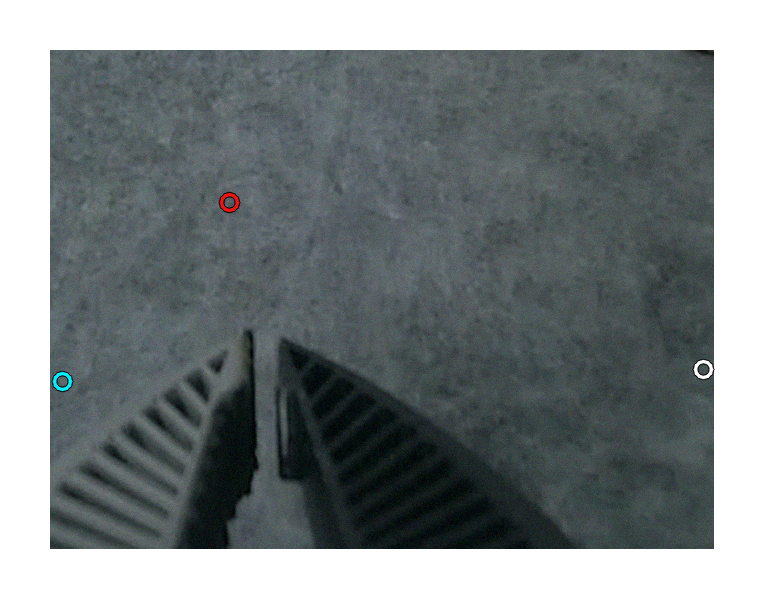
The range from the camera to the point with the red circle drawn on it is 193 millimetres.
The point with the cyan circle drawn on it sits 181 millimetres from the camera.
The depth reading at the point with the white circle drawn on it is 183 millimetres.
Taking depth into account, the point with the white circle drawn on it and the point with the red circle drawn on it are 104 millimetres apart.
